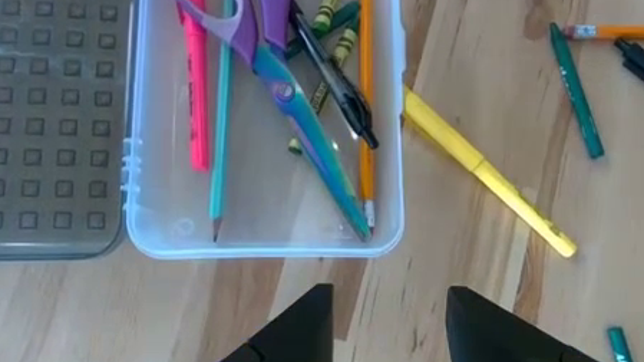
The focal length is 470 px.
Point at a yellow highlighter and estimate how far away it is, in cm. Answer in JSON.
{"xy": [420, 115], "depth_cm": 26.0}
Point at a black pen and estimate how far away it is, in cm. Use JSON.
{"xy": [641, 62], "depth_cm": 28.3}
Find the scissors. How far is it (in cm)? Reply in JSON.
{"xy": [233, 29], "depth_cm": 24.3}
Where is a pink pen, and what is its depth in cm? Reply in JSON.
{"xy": [201, 132], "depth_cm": 25.2}
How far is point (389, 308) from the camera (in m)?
0.26
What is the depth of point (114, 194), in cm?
24.9
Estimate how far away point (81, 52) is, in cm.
25.8
